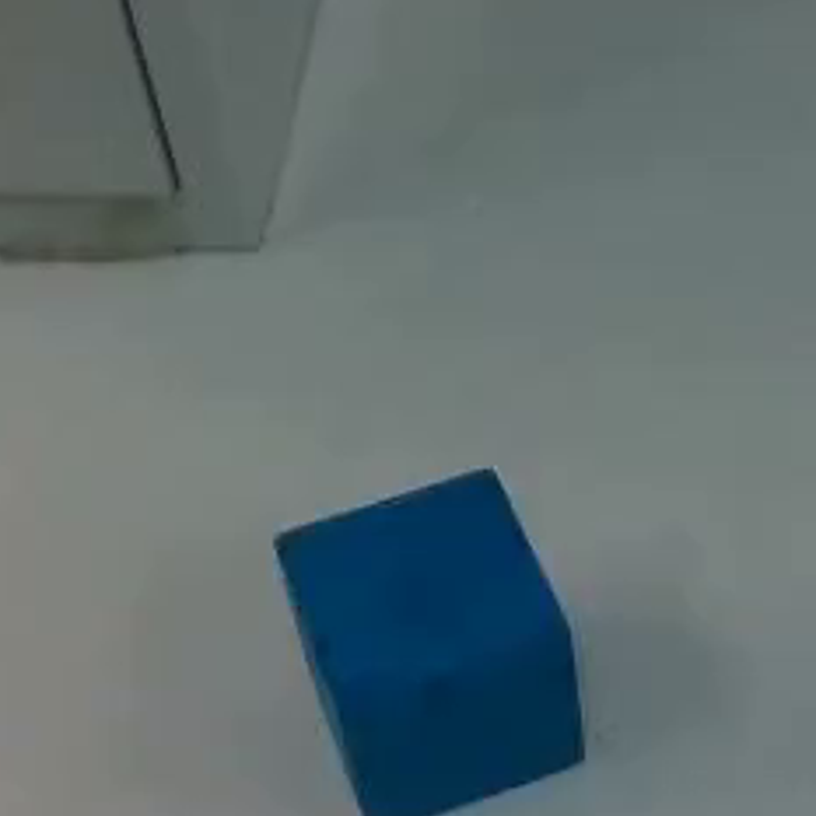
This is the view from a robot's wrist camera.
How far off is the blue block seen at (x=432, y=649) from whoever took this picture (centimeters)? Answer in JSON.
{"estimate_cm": 42.2}
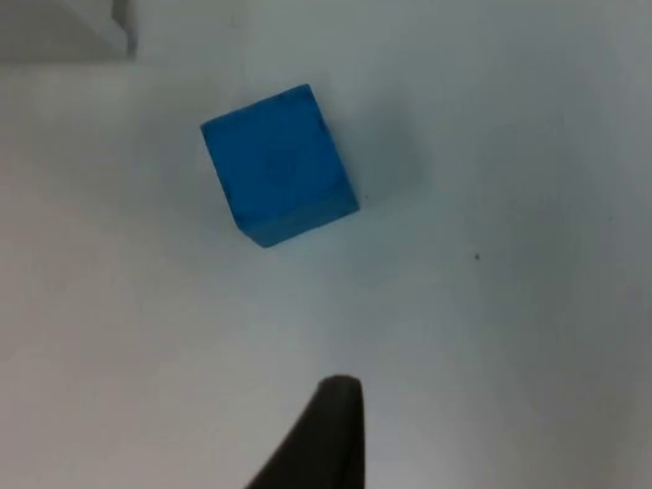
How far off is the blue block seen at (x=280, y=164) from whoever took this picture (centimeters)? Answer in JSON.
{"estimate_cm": 31.2}
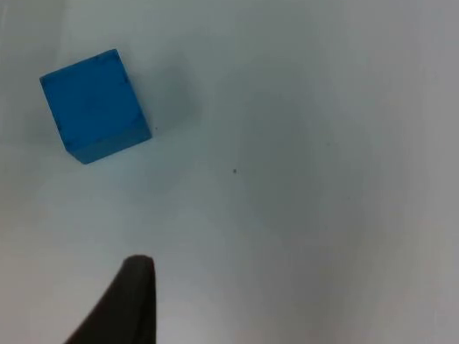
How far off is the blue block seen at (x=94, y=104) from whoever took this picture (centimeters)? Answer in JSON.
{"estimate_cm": 31.2}
